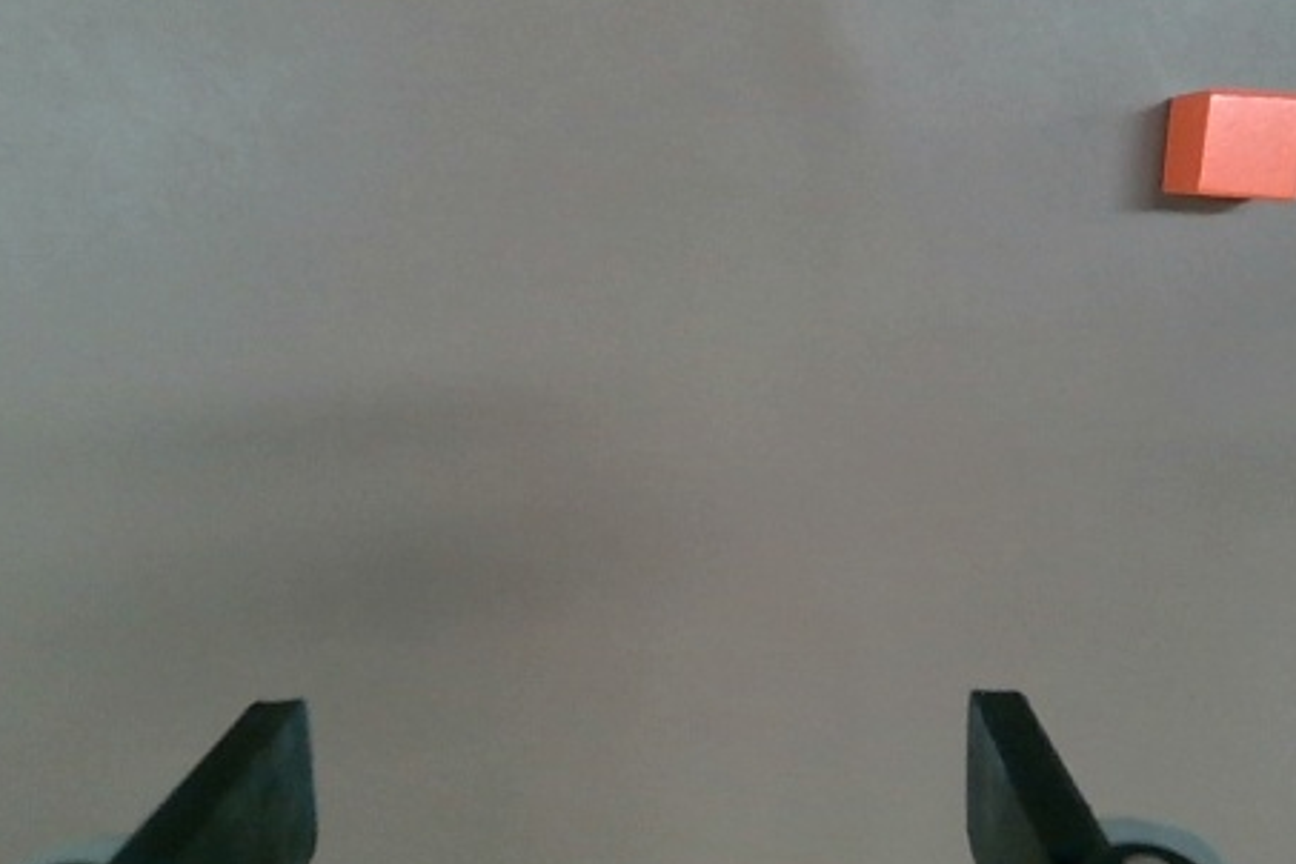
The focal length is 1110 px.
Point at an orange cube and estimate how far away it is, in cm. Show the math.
Position in the image: (1237, 147)
Opposite edges: (1233, 198), (1238, 90)
Size in pixels = √((1238 - 1233)² + (198 - 90)²) = 108 px
Physical size ≈ 5.0 cm
Depth = focal length × physical size / size in pixels = 1110 × 5.0 / 108 = 51.4 cm
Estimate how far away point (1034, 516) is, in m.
0.585
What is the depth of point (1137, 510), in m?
0.583
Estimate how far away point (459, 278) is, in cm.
57.8
